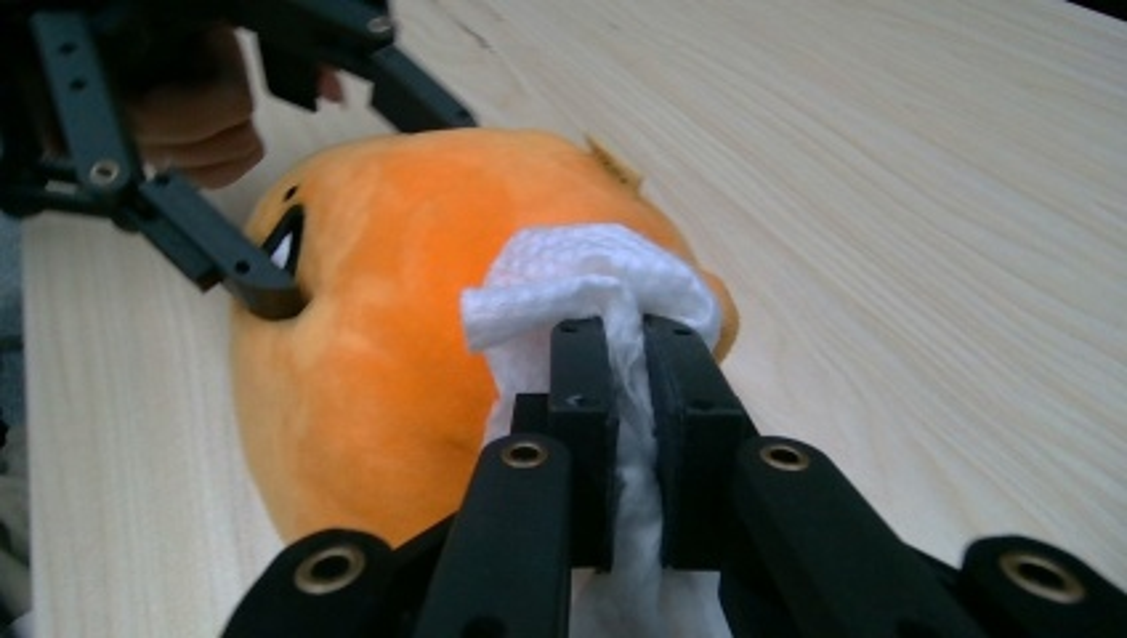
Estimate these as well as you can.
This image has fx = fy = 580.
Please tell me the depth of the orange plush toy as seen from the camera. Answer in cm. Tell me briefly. Close to 12.3 cm.
